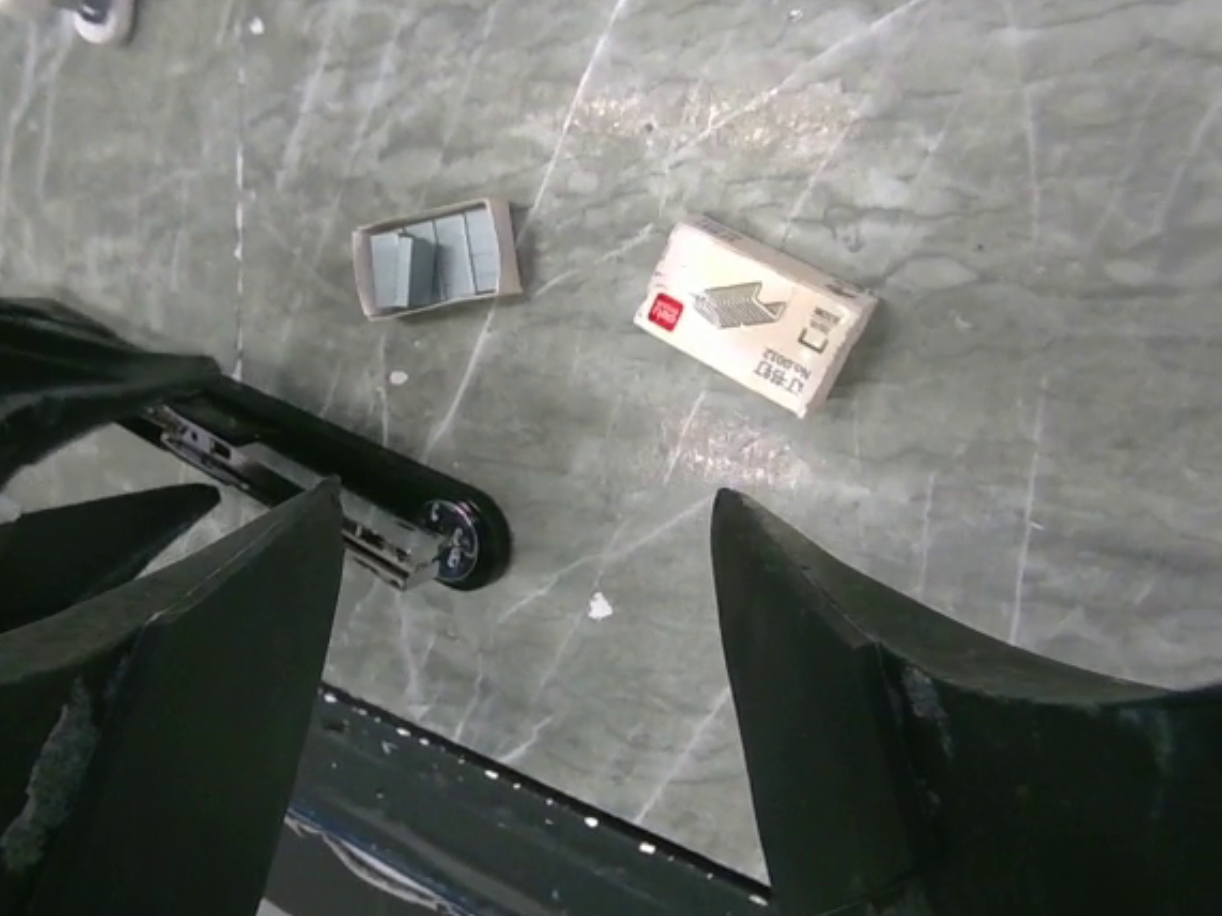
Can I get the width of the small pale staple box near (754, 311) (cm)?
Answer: 3.4 centimeters
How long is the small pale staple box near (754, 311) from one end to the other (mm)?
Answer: 54 millimeters end to end.
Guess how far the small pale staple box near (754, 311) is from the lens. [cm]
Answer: It's 21.7 centimeters away.
